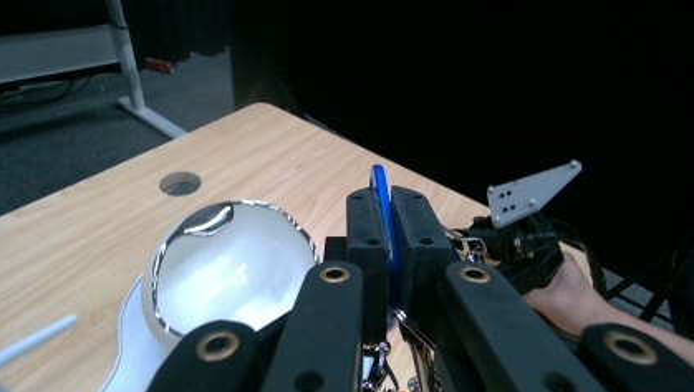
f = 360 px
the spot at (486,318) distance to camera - 0.061 m
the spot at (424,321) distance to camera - 0.085 m
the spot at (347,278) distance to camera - 0.072 m
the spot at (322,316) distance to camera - 0.062 m
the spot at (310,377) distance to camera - 0.051 m
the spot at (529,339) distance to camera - 0.056 m
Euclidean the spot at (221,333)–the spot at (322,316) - 0.017 m
